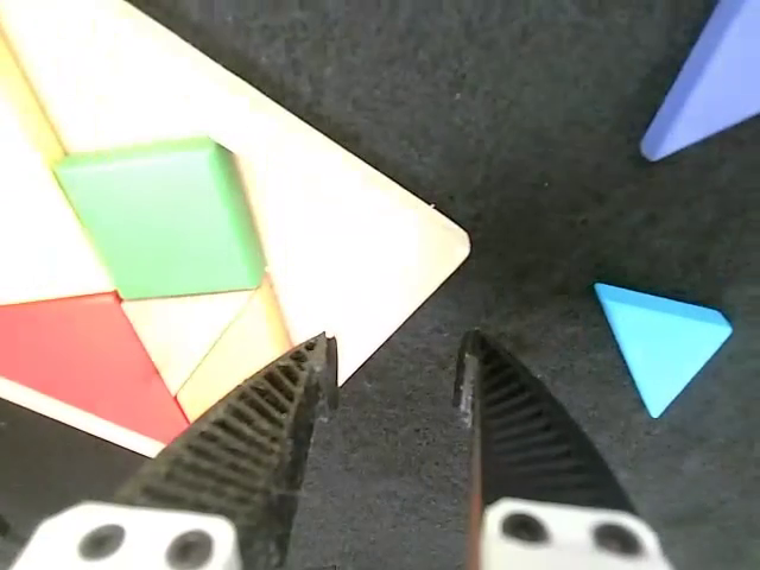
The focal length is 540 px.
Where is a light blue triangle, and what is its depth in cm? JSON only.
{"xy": [659, 339], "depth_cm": 13.7}
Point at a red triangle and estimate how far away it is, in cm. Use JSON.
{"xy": [71, 358], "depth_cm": 15.2}
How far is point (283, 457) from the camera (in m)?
0.095
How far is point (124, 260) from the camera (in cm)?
12.9
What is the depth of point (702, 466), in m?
0.184
